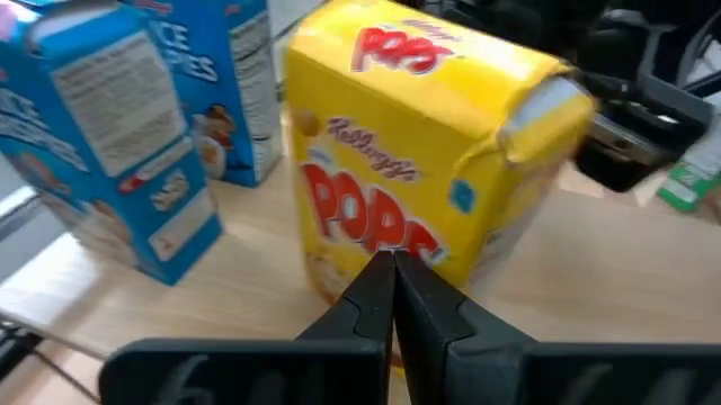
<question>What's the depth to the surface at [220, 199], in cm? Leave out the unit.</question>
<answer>23.3</answer>
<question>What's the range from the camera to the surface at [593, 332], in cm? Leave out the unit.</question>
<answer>17.9</answer>
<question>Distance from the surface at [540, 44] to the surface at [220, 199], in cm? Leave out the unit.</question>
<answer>20.3</answer>
